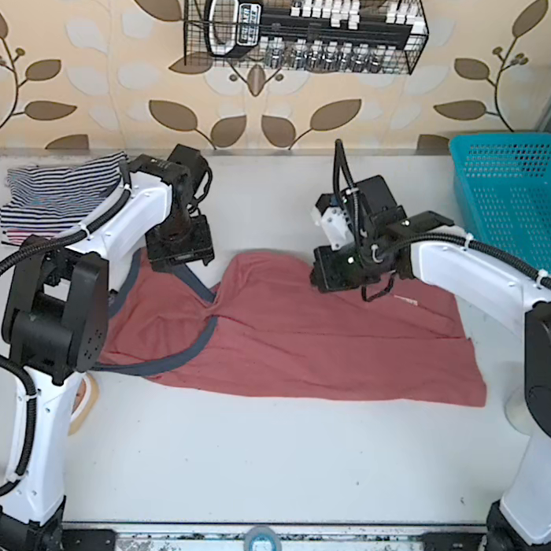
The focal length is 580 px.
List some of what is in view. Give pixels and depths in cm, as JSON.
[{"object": "grey ring on rail", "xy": [262, 546], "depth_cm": 76.6}, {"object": "black handled tool in basket", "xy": [235, 18], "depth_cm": 84.7}]
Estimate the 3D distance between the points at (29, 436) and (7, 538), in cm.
14.2
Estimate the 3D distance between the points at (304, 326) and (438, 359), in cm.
22.1
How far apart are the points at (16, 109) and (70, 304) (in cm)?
73.9
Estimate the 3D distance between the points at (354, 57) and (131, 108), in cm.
48.1
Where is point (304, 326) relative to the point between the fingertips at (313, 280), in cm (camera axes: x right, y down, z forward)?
-1.2, 7.9, 2.4
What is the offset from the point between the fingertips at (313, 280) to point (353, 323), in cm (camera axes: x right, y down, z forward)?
7.2, 7.6, 2.9
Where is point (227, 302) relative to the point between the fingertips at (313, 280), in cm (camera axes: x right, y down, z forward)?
-14.1, 4.3, 4.2
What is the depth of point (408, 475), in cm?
84.6
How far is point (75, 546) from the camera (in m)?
0.762
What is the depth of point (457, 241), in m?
0.630
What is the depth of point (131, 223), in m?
0.666
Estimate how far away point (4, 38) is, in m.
1.055
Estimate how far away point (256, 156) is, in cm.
125.3
